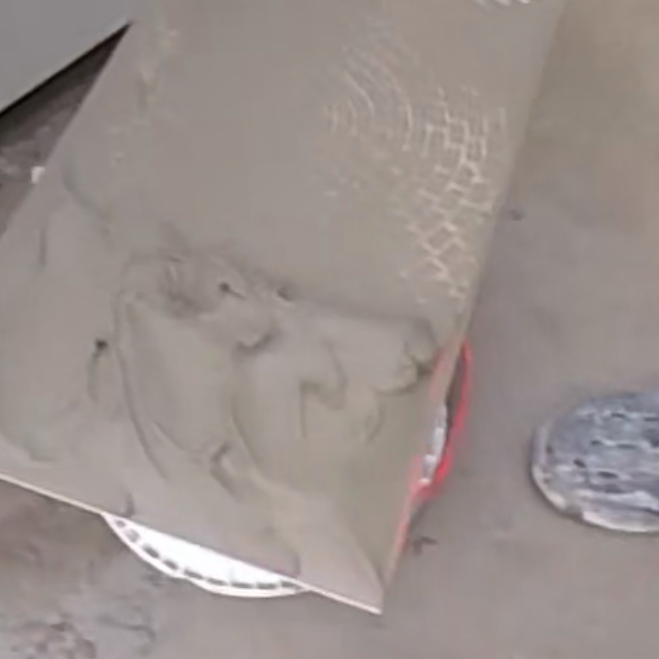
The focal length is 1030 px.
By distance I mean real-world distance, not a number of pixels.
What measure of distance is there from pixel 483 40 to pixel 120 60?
10.23 inches

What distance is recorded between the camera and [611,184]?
1.088 meters

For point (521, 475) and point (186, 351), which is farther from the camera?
point (521, 475)

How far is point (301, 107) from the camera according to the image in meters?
0.704

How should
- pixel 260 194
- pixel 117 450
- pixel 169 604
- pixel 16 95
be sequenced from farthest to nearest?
pixel 16 95, pixel 169 604, pixel 260 194, pixel 117 450

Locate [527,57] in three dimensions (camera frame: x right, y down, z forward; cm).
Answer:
(13.8, -19.1, 72.5)

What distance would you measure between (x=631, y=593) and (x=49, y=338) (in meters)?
0.560

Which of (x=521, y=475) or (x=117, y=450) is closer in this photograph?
(x=117, y=450)

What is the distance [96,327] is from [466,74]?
315 millimetres

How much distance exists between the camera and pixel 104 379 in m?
0.586

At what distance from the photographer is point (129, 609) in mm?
885

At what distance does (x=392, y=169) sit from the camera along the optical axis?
26.59 inches

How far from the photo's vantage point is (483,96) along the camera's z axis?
0.708m

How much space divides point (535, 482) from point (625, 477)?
0.081 metres

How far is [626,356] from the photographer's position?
3.274 feet

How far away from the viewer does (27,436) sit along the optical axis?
0.570 meters

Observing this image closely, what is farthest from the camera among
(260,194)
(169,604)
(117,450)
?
(169,604)

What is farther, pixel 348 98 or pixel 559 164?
pixel 559 164

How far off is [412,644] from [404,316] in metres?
0.382

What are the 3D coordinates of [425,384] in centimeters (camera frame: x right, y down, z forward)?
(5.3, 3.0, 58.2)

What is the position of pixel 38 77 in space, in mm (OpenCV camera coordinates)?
(-308, -267, 1055)

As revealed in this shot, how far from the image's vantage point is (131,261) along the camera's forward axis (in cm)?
61.9

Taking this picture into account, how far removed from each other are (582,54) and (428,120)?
1.780ft
